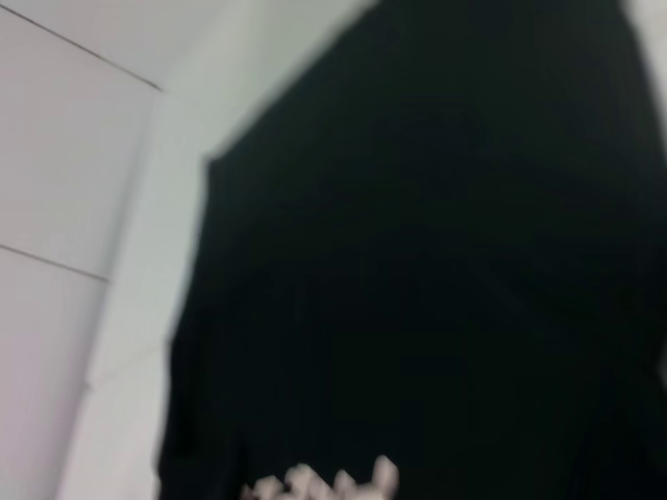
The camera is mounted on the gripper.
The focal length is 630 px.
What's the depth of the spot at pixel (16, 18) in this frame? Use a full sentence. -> The distance between the lens and the spot at pixel (16, 18) is 104.4 centimeters.
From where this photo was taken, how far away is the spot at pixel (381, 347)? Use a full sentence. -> Relative to the camera, the spot at pixel (381, 347) sits at a depth of 39.2 centimeters.
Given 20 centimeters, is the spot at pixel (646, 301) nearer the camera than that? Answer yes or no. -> No
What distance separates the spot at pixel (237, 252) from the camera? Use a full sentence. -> Relative to the camera, the spot at pixel (237, 252) sits at a depth of 61.1 centimeters.
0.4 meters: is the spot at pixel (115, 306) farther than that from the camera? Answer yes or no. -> Yes
